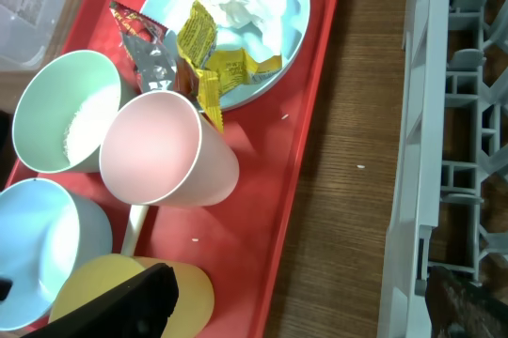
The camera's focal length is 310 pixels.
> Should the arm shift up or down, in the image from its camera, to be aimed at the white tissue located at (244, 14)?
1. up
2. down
1
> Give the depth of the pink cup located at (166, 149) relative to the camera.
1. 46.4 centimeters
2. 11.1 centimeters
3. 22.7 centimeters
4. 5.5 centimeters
3
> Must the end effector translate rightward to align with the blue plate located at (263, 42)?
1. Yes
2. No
2
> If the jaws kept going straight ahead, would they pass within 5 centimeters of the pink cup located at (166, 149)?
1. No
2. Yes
1
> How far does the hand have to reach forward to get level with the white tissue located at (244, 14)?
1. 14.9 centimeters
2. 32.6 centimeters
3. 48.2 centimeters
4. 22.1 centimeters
4
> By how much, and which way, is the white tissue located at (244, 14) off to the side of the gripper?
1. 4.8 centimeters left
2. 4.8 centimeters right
1
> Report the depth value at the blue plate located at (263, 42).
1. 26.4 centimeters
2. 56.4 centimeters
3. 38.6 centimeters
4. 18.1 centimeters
1
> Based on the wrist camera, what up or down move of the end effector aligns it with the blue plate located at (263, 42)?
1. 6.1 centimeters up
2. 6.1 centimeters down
1
